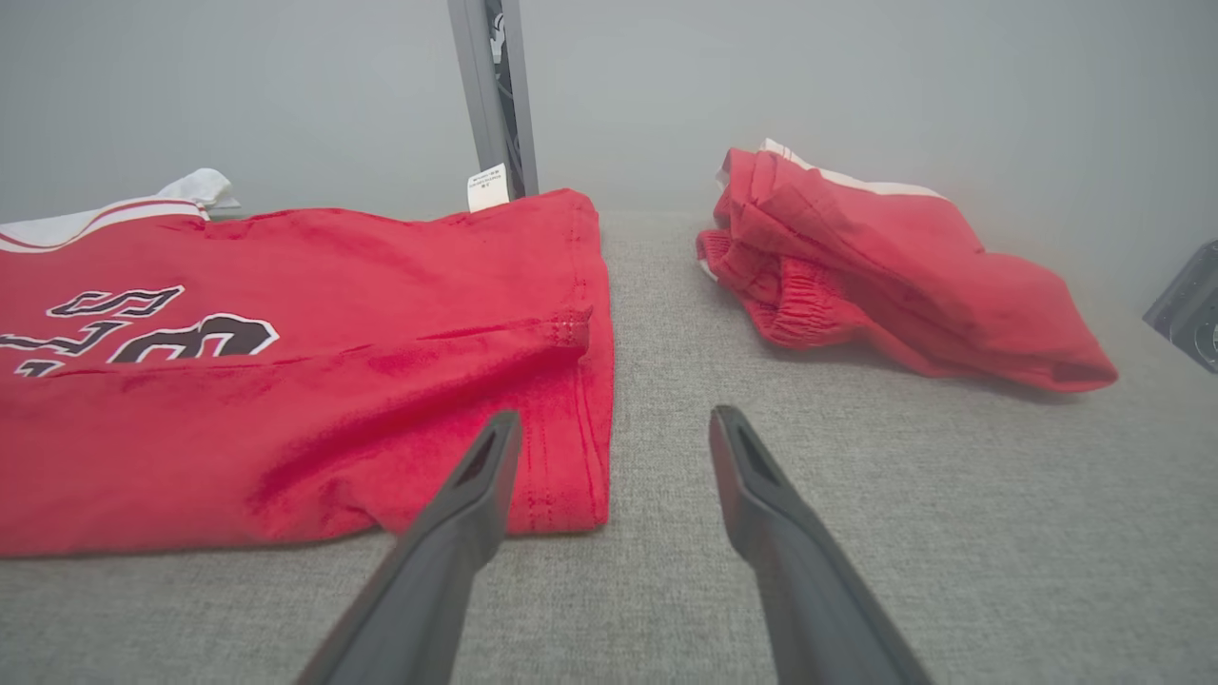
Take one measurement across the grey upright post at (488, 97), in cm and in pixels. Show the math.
True size ≈ 7.0 cm
Edges: (466, 100), (527, 94)
Apparent size = √((527 - 466)² + (100 - 94)²) = 61 px
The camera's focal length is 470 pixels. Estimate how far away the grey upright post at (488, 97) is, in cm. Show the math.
Distance from the camera = focal length · true size / apparent size = 470 · 7.0 / 61 = 53.9 cm
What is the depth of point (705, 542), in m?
0.14
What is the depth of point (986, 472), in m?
0.16
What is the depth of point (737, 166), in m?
0.24
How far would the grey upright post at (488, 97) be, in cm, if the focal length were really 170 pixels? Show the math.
Distance from the camera = focal length · true size / apparent size = 170 · 7.0 / 61 = 19.5 cm
